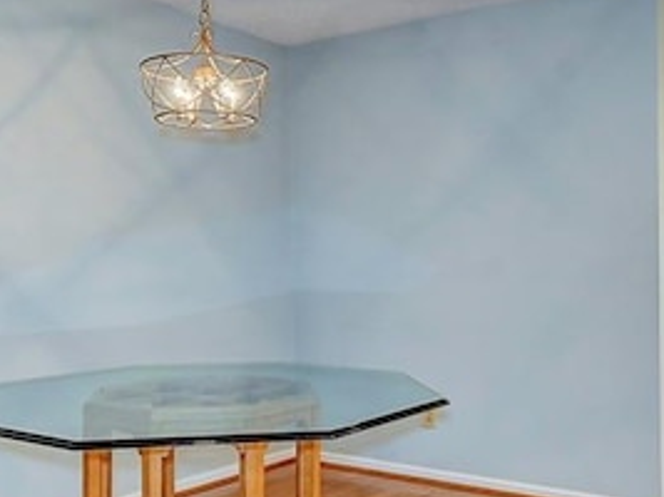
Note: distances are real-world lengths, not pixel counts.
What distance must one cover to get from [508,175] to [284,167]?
4.84 ft

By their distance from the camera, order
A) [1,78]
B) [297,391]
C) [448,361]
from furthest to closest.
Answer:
[448,361] > [1,78] > [297,391]

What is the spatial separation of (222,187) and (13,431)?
8.60 ft

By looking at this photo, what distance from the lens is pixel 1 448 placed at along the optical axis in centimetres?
354

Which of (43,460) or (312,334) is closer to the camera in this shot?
(43,460)

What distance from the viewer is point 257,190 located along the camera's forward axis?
4865mm

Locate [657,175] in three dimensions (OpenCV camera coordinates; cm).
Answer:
(147, -33, 368)

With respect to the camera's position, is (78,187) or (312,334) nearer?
(78,187)

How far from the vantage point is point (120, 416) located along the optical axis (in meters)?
2.32

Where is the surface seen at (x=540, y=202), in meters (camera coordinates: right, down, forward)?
(1.04, -0.23, 4.07)

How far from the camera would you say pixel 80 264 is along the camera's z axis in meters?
3.89

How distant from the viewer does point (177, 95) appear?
2.89 meters

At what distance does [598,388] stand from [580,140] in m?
1.18

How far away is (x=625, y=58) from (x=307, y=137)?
1.96m

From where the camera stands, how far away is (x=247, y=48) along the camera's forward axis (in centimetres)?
486

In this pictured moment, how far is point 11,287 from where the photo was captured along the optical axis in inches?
142

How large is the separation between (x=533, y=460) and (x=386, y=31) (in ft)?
8.03

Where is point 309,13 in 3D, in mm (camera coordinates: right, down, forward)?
(-108, -1232, 4433)

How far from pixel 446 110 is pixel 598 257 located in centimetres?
115

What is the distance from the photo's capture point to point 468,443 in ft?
14.2

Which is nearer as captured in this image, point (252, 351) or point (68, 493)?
point (68, 493)

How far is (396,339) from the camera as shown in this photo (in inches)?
183

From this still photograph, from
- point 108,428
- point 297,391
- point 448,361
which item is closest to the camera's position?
point 108,428
